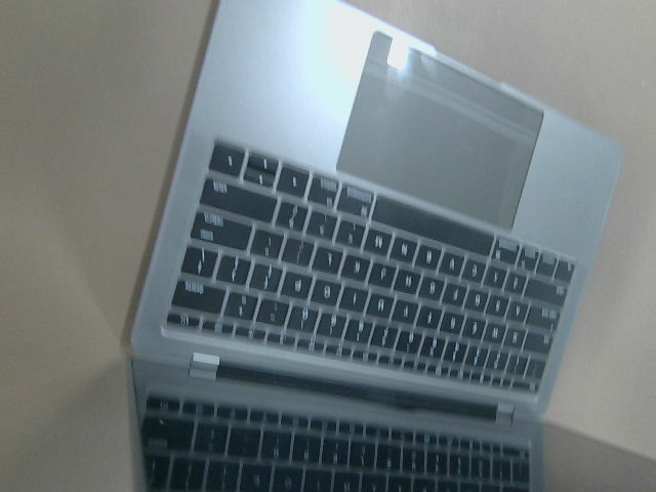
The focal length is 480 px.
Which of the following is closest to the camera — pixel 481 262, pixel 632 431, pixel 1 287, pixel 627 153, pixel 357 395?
pixel 1 287

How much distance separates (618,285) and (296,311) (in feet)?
0.91

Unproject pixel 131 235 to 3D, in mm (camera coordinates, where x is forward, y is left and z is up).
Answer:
(252, 104, 7)

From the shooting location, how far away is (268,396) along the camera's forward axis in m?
0.26

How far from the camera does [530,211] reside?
336 millimetres

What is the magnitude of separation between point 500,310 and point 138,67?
0.898 feet

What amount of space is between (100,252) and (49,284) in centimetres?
2.9

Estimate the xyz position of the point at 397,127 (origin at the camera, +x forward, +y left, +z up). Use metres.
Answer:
(0.291, -0.042, 0.074)

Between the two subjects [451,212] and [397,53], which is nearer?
[397,53]

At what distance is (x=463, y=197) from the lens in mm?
314

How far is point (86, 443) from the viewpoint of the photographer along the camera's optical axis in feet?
0.85

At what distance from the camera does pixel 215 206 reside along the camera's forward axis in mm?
257

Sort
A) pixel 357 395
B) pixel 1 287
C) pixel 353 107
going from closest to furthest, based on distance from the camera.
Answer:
1. pixel 1 287
2. pixel 353 107
3. pixel 357 395

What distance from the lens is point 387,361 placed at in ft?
1.01

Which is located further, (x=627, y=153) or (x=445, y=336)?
(x=627, y=153)

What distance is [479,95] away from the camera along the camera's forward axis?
309mm

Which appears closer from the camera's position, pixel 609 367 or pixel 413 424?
pixel 413 424

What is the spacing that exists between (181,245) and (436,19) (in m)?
0.21

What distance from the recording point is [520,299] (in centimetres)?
34.2

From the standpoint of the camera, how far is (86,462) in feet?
0.85

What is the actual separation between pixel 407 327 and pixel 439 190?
9.1 centimetres

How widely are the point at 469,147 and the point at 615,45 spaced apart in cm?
15.5

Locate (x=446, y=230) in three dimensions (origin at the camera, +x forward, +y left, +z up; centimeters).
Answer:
(31.2, -7.7, 1.2)
